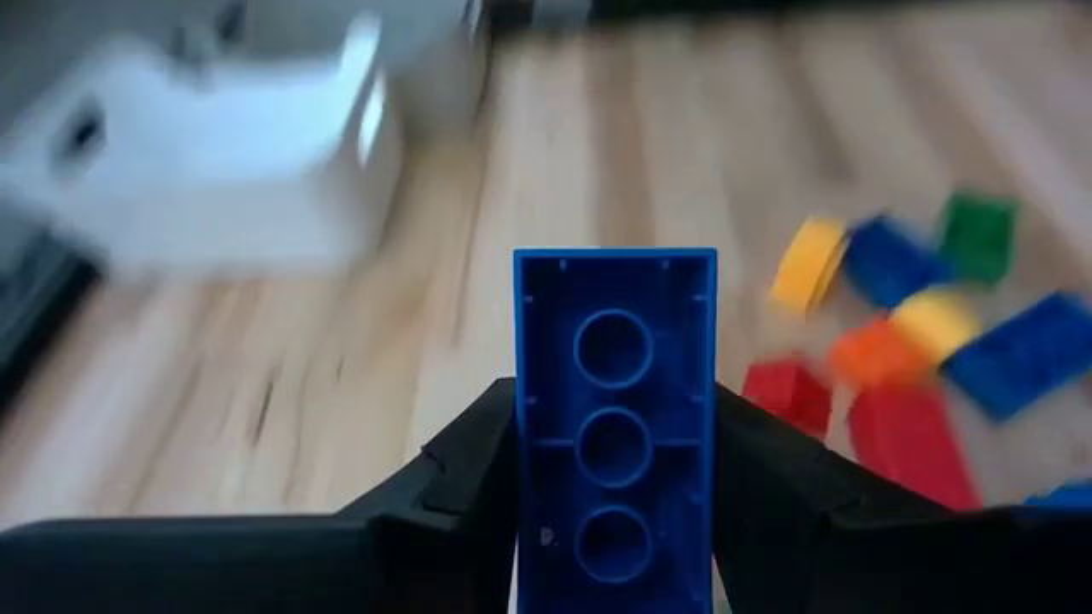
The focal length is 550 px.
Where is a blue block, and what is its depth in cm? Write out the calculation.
Position in the image: (616, 306)
Opposite edges: (519, 431), (712, 431)
Size in the image = 712 - 519 = 193 px
Physical size ≈ 3.0 cm
Depth = focal length · physical size / size in the image = 550 · 3.0 / 193 = 8.5 cm
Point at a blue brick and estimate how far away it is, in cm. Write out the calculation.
Position in the image: (893, 266)
Opposite edges: (850, 236), (919, 289)
Size in the image = √((919 - 850)² + (289 - 236)²) = 87 px
Physical size ≈ 4.1 cm
Depth = focal length · physical size / size in the image = 550 · 4.1 / 87 = 25.9 cm
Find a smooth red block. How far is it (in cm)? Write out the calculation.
Position in the image: (787, 389)
Opposite edges: (753, 365), (829, 409)
Size in the image = √((829 - 753)² + (409 - 365)²) = 88 px
Physical size ≈ 3.8 cm
Depth = focal length · physical size / size in the image = 550 · 3.8 / 88 = 23.8 cm
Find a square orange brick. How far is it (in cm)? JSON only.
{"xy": [877, 359], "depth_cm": 24.3}
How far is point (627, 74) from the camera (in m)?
0.435
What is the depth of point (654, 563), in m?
0.088
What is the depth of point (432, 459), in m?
0.072
